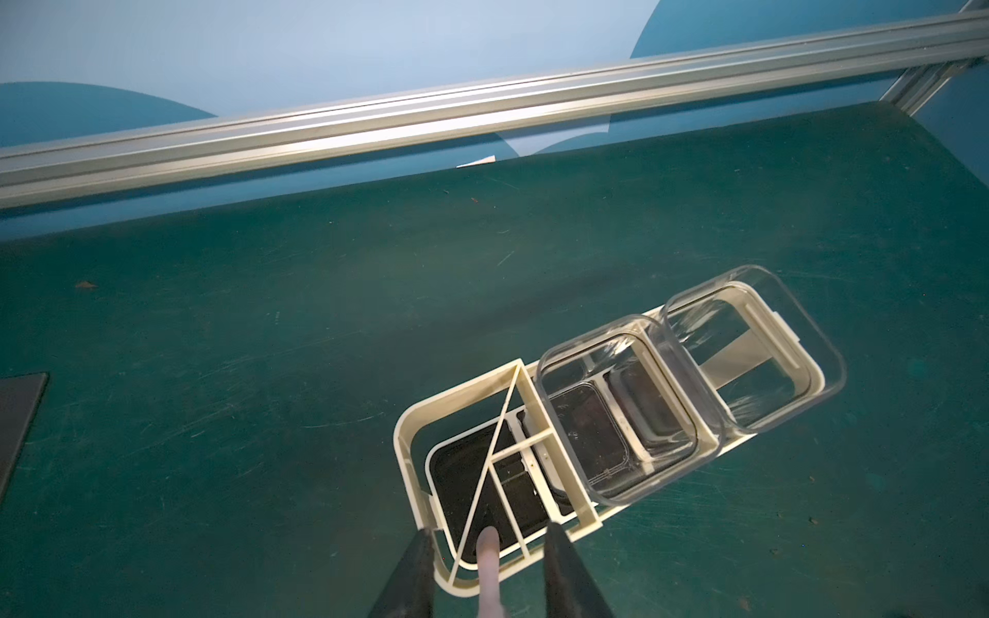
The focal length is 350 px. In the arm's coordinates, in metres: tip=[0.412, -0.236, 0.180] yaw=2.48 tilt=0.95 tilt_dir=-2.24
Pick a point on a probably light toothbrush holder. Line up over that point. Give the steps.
Probably light toothbrush holder: at (403, 444)
Going straight down, the gripper lands at: (484, 532)
Error right in the image ≈ -0.039 m
Error up in the image ≈ 0.034 m
Image right, in the arm's axes = (cos(yaw), sin(yaw)) = (cos(2.48), sin(2.48)) = (-0.789, 0.614)
Image up, in the arm's axes = (-sin(yaw), cos(yaw)) = (-0.614, -0.789)
Move = error right * image right + error up * image up = -0.039 * (-0.789, 0.614) + 0.034 * (-0.614, -0.789) = (0.010, -0.051) m
Goal = tip + move = (0.412, -0.236) + (0.010, -0.051) = (0.422, -0.287) m
Length of the move = sqrt(0.010^2 + (-0.051)^2) = 0.052 m
Already lined up (within 0.02 m)? 0.052 >= 0.02, so no
